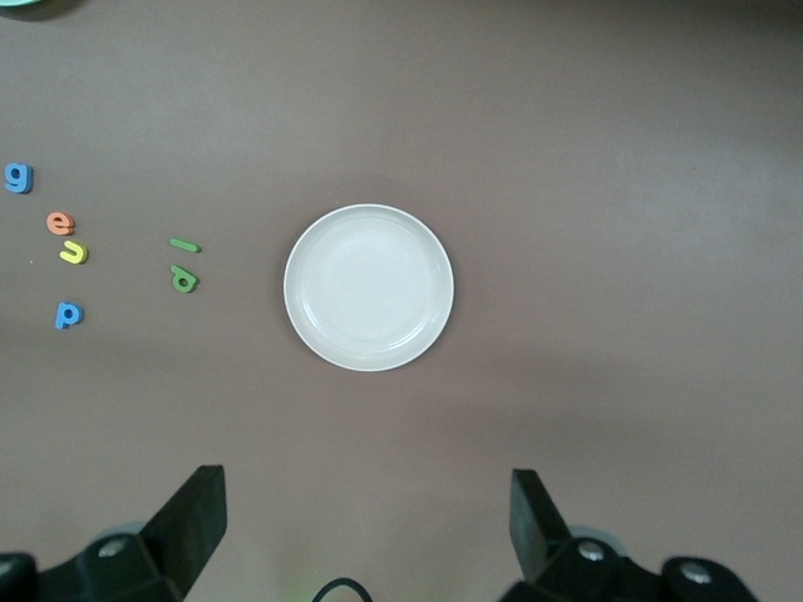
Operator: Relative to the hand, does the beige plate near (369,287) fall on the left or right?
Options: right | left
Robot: left
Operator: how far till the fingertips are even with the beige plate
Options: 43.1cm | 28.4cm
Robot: 43.1cm
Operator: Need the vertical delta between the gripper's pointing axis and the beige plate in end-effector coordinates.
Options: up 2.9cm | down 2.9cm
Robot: up 2.9cm
